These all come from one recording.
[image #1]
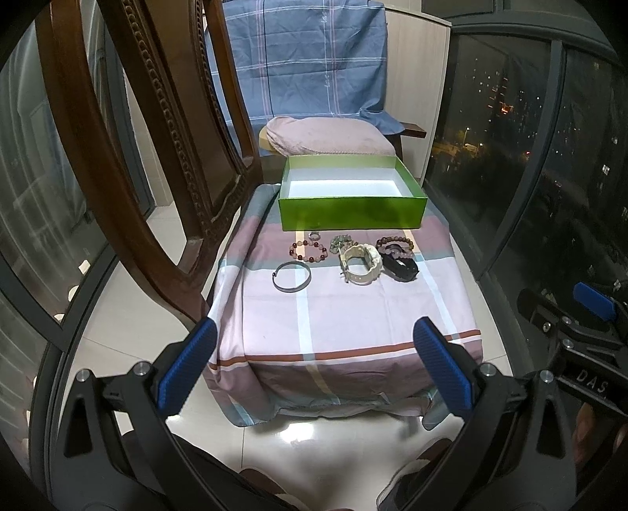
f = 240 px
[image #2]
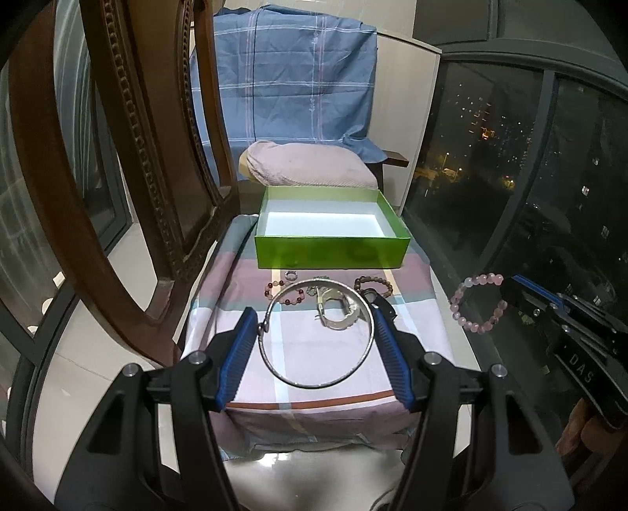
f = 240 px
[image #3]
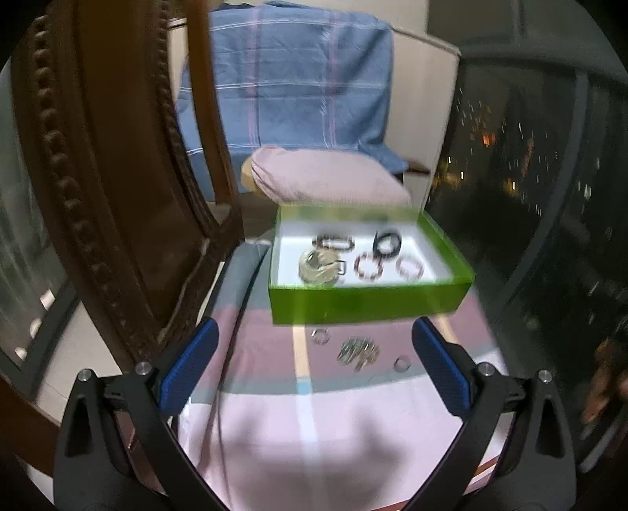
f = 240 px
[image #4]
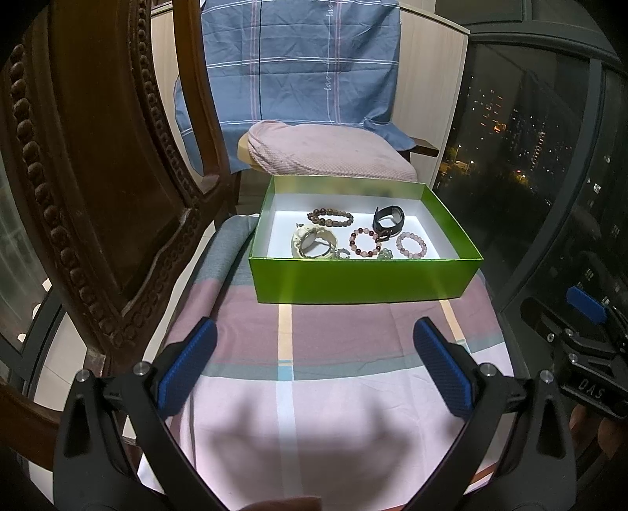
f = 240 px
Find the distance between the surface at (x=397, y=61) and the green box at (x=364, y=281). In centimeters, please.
103.1
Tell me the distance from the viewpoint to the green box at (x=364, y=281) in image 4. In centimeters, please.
25.5
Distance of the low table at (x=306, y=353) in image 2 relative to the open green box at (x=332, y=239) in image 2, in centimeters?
18.7
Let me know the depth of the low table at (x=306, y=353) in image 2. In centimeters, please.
30.6
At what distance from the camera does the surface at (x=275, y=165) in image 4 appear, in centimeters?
44.6
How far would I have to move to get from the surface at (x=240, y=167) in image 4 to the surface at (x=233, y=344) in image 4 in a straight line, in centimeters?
76.4
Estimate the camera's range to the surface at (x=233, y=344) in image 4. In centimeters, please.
23.1
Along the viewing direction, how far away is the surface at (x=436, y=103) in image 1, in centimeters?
104.2
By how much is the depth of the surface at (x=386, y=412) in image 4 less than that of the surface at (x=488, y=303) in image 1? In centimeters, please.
61.8
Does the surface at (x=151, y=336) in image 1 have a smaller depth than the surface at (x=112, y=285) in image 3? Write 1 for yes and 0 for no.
0
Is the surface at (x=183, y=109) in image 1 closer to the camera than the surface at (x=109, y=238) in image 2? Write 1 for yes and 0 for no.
1
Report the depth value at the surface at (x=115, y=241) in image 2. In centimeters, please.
99.8
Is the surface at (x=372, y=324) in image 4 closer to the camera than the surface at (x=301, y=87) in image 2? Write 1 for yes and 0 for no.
1
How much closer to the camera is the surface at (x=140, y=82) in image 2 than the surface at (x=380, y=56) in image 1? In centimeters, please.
70.3
